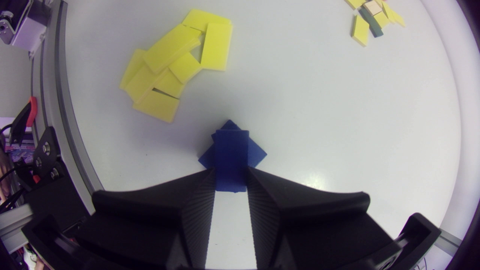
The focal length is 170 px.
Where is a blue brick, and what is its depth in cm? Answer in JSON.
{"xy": [231, 157], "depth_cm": 13.1}
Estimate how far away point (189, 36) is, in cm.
11.7
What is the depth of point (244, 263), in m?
0.14
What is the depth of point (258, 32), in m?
0.14
